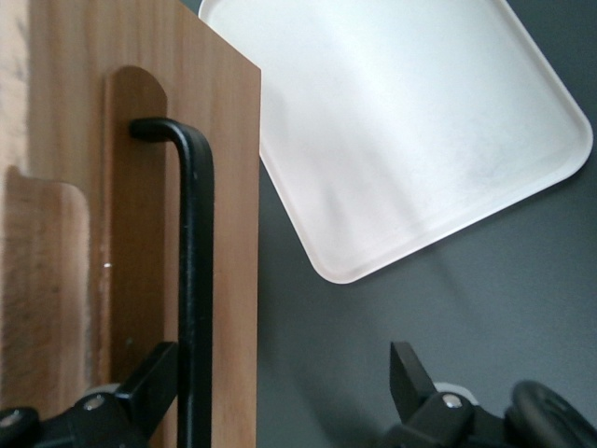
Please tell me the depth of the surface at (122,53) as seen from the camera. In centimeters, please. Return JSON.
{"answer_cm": 14.9}
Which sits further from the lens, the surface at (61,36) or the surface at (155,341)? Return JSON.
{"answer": "surface at (155,341)"}
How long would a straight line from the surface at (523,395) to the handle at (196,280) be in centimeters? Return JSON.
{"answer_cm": 11.1}
